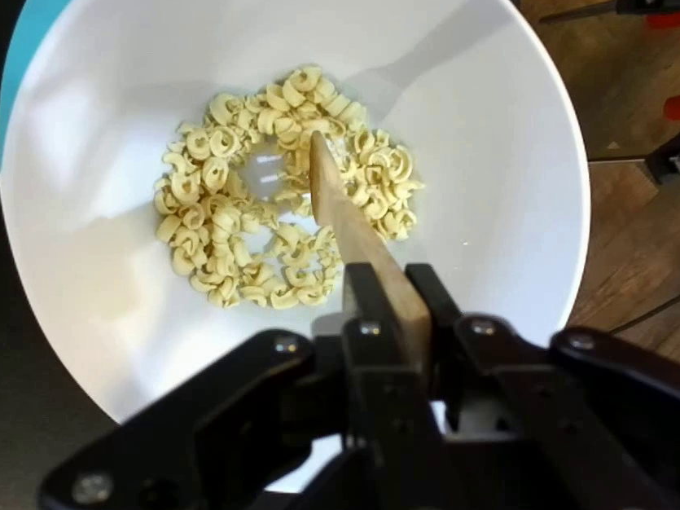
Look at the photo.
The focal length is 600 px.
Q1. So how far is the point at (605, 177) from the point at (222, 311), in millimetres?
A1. 1130 millimetres

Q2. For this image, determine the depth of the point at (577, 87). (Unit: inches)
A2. 51.0 inches

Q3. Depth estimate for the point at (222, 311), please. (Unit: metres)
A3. 0.407 metres

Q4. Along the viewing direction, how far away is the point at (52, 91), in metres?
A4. 0.272 metres

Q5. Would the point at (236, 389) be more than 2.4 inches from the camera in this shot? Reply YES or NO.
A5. YES

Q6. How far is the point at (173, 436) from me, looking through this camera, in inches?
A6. 3.7 inches

